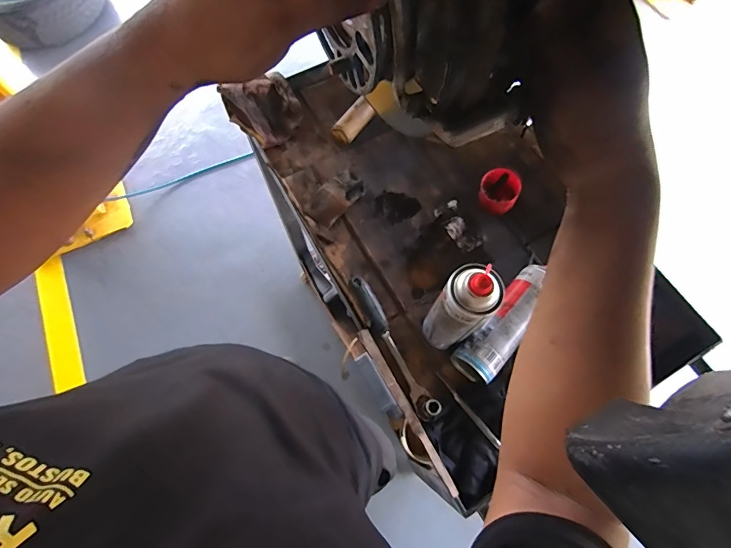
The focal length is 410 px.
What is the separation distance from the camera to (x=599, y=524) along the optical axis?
274 mm

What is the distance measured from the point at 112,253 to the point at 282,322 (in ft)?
2.347

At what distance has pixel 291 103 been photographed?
0.799m

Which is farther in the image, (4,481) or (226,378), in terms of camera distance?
(226,378)

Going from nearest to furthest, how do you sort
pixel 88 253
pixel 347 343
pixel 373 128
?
pixel 373 128, pixel 347 343, pixel 88 253

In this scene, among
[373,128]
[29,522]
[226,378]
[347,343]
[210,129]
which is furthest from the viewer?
[210,129]

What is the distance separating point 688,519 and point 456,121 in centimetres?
25.3

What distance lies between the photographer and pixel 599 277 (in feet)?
0.874

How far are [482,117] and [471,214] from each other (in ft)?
1.430

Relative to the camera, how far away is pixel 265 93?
79.3cm

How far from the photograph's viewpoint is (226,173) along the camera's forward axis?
1668 millimetres

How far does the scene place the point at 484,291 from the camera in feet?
1.478

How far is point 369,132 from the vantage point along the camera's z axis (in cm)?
80.1

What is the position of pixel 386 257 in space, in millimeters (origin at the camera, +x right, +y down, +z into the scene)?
(36, -29, 701)

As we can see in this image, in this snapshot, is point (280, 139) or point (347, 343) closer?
point (280, 139)

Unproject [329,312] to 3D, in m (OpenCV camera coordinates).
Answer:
(-0.120, 0.130, 1.379)

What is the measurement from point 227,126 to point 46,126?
1626mm

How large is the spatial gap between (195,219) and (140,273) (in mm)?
288

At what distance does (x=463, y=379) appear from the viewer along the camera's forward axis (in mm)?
611

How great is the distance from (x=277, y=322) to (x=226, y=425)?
1.180m

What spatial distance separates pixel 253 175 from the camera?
5.448ft

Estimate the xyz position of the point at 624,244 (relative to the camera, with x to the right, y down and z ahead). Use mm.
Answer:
(163, -18, 259)

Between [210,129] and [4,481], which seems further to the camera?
[210,129]
